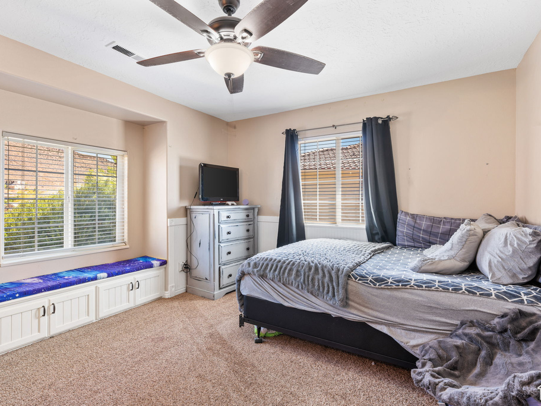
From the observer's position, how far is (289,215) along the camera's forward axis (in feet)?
13.0

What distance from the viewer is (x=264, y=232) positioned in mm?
4316

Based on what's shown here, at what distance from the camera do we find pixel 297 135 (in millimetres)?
4018

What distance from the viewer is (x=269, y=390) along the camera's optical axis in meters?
1.82

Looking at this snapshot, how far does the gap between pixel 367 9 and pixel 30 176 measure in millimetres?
3338

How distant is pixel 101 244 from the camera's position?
337 cm

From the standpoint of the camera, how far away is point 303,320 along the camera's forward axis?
2.27 m

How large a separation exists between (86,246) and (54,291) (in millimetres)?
782

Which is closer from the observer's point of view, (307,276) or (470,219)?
(307,276)

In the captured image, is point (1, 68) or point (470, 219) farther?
point (470, 219)

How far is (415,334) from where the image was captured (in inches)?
71.9

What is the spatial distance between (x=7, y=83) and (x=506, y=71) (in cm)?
466

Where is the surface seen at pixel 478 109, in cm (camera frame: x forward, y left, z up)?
(300, -213, 96)

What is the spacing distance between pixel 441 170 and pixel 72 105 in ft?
13.3

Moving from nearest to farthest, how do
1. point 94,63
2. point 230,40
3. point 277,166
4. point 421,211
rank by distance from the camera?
point 230,40, point 94,63, point 421,211, point 277,166

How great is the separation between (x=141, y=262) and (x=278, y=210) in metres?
1.98

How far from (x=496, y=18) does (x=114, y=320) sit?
419 cm

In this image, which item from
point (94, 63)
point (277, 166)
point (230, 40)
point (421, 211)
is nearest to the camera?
point (230, 40)

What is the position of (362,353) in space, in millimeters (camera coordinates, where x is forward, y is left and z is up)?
(2027, -646, -1064)

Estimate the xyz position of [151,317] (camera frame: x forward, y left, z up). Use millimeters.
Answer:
(2957, 1269, -1216)

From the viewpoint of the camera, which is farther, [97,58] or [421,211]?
[421,211]

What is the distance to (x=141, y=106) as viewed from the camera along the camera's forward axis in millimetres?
3260

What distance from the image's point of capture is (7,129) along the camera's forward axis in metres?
2.55
